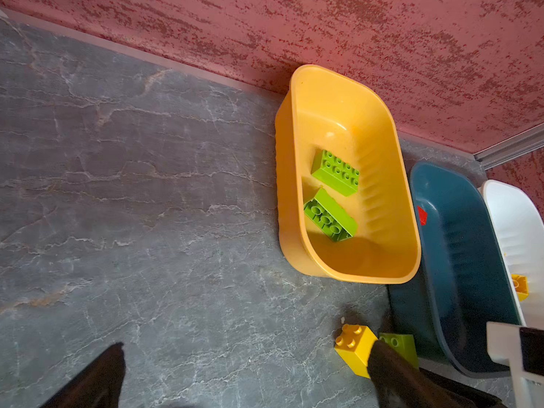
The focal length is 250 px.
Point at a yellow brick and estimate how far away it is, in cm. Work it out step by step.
Pixel: (356, 341)
Edges: (350, 367), (360, 325)
Size in the image = √((360 − 350)² + (367 − 325)²) = 43 px
Real size ≈ 4.5 cm
Depth = focal length × real size / size in the image = 250 × 4.5 / 43 = 26.2 cm
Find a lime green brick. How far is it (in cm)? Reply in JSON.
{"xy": [402, 344], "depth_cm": 27.5}
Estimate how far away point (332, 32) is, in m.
0.30
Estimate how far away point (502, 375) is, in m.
0.28
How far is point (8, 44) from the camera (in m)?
0.24
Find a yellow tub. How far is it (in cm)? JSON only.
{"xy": [334, 116], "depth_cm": 37.1}
